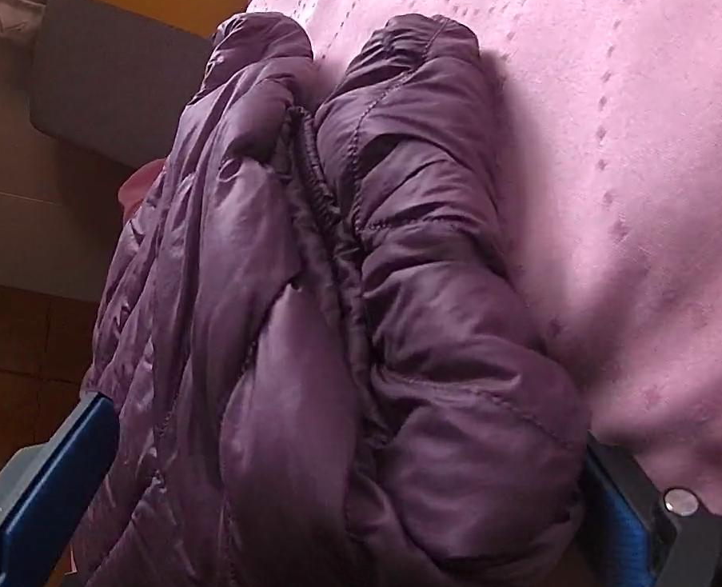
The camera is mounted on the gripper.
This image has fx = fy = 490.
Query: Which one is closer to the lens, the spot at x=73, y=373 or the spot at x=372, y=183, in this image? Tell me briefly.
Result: The spot at x=372, y=183 is closer to the camera.
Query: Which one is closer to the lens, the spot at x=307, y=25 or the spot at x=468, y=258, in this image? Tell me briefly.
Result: The spot at x=468, y=258 is closer to the camera.
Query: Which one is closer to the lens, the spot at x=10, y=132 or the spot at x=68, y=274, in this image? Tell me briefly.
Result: The spot at x=10, y=132 is closer to the camera.
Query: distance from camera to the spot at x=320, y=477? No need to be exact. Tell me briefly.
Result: Estimated at 8 centimeters.
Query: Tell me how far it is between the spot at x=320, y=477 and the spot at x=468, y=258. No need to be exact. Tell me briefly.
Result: I'd say 5 centimeters.
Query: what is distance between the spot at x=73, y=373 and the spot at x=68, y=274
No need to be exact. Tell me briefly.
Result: Around 38 centimeters, point to point.
